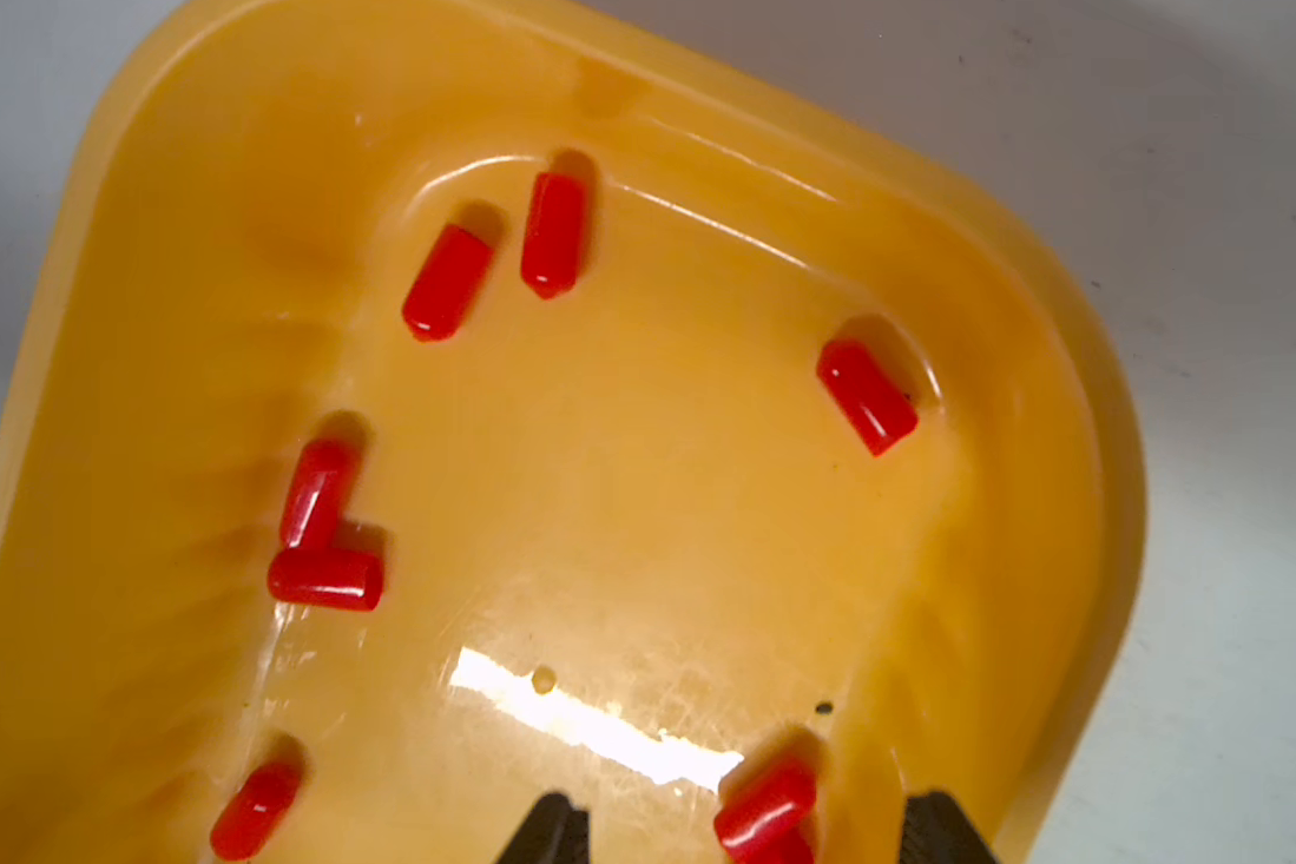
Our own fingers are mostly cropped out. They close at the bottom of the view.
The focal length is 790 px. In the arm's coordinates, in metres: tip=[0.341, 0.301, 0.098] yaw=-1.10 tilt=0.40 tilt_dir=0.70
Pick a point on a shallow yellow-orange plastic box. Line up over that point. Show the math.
Shallow yellow-orange plastic box: pixel (673, 581)
Going straight down, the gripper lands at: (773, 594)
Gap right in the picture ≈ -0.023 m
Gap up in the picture ≈ 0.002 m
Picture right, in the arm's axes = (cos(yaw), sin(yaw)) = (cos(-1.10), sin(-1.10)) = (0.454, -0.891)
Picture up, in the arm's axes = (-sin(yaw), cos(yaw)) = (0.891, 0.454)
Move = gap right · picture right + gap up · picture up = -0.023 · (0.454, -0.891) + 0.002 · (0.891, 0.454) = (-0.009, 0.021) m
New position = tip + move = (0.341, 0.301) + (-0.009, 0.021) = (0.332, 0.322) m
Length of the move = √((-0.009)² + 0.021²) = 0.023 m
Lined up before the move (within 0.02 m)? 0.023 ≥ 0.02, so no
